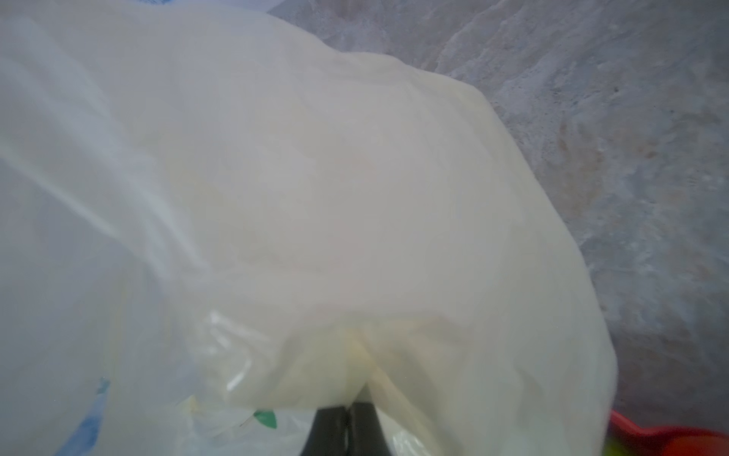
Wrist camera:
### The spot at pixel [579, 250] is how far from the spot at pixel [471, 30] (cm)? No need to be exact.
21

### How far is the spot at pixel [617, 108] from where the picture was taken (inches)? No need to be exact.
7

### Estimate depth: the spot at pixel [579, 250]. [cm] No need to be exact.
20

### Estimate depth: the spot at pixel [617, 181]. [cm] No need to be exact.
19

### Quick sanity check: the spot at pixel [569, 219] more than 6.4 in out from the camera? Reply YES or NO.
YES

